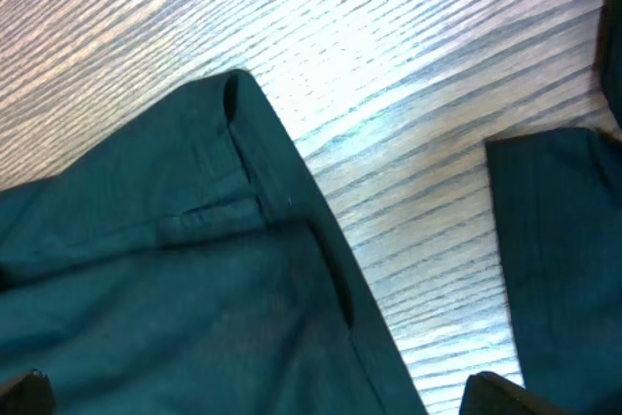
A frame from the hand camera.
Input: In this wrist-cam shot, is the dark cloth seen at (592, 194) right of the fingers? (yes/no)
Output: yes
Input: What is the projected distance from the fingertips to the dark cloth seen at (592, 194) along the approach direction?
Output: around 10.6 centimetres
